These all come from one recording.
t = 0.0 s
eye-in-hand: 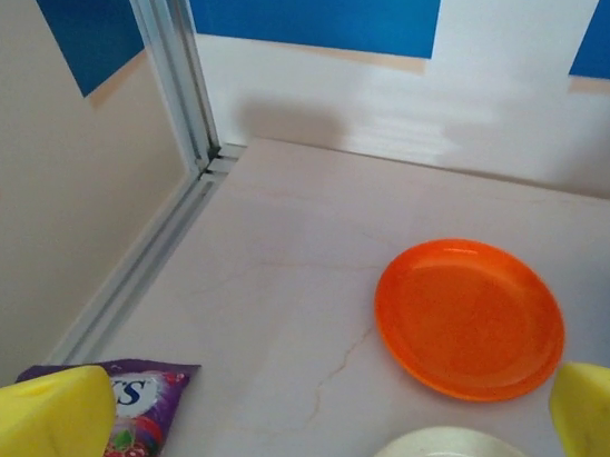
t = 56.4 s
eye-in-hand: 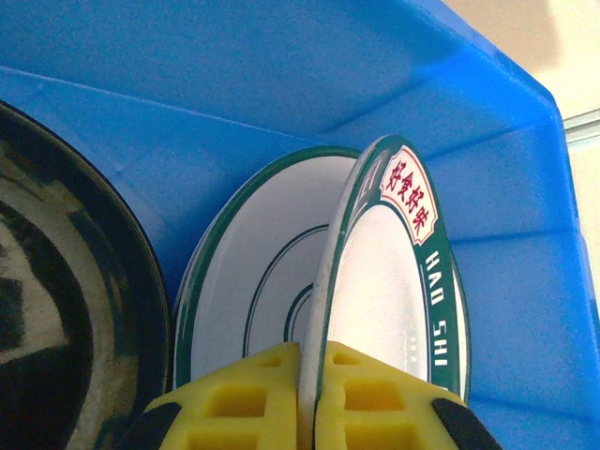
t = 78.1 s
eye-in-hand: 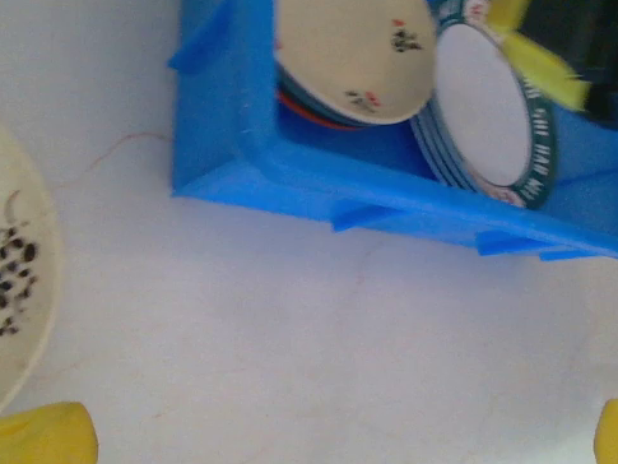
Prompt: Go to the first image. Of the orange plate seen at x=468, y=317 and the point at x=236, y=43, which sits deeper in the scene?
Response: point at x=236, y=43

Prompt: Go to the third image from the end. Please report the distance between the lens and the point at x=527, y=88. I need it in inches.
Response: 15.8

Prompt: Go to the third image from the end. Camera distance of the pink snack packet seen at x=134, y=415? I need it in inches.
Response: 11.7

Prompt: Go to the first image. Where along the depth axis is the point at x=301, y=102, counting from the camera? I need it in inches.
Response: 19.6

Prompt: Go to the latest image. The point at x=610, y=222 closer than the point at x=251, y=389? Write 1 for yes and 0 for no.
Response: 0

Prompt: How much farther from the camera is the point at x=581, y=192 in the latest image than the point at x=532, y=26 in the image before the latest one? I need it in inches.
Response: 4.3

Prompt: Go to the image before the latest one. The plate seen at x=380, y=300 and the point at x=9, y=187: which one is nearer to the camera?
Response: point at x=9, y=187

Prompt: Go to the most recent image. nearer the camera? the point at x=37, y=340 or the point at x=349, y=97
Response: point at x=37, y=340

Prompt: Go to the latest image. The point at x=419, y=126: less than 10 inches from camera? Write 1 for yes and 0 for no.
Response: 0

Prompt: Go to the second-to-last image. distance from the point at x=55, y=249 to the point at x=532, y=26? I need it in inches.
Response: 14.7

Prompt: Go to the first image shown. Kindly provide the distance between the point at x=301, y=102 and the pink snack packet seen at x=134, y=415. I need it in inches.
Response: 13.9

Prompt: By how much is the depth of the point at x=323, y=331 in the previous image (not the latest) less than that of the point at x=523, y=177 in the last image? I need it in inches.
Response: 13.4

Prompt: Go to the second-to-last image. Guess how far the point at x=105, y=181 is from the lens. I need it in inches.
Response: 4.4

